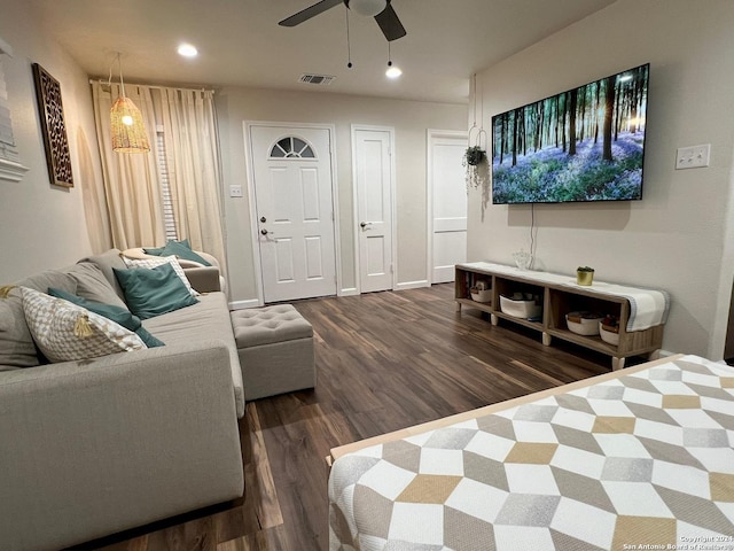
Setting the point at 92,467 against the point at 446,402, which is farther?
the point at 446,402

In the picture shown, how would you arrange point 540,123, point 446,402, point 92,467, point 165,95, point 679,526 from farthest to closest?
point 165,95 → point 540,123 → point 446,402 → point 92,467 → point 679,526

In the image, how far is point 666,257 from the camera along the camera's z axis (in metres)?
2.53

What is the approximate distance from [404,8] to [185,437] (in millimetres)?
2912

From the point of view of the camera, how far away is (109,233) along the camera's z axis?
12.9 feet

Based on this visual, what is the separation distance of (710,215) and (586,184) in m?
0.77

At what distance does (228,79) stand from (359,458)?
4204mm

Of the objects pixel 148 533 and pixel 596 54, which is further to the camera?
pixel 596 54

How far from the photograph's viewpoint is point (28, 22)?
2432 mm

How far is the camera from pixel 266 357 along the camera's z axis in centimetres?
227

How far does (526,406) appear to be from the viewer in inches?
45.8

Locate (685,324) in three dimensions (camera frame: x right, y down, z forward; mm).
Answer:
(2033, 311, 2479)

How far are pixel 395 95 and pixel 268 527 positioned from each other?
4.70 metres

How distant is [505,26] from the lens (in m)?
3.02

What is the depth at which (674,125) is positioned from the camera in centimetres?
243

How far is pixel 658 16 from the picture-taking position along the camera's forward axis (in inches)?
96.7

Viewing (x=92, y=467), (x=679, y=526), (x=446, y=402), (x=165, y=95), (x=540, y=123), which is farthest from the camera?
(x=165, y=95)

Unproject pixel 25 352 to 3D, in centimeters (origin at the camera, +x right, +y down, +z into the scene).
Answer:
(-111, 25, 126)

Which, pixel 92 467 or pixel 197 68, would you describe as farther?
pixel 197 68

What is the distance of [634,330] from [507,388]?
90cm

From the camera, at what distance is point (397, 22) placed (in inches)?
91.4

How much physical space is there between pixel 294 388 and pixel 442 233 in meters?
3.71

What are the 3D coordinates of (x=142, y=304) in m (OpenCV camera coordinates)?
(-1.48, 0.19, 2.55)
